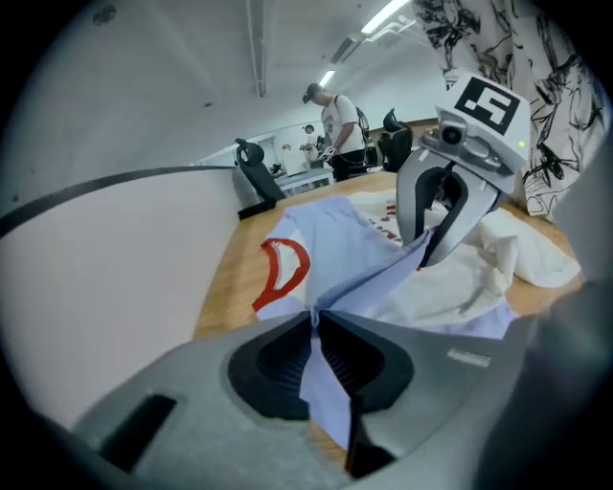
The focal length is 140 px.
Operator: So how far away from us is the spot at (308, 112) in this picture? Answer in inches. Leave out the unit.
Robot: 150.5
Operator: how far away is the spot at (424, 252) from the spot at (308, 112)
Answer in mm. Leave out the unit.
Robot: 5692
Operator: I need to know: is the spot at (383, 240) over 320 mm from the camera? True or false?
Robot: False.
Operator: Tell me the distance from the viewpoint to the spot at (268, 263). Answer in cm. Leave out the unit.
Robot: 27.0
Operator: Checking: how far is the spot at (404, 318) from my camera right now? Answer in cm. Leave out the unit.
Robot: 11.9
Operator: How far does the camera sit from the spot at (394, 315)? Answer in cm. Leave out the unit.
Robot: 12.7
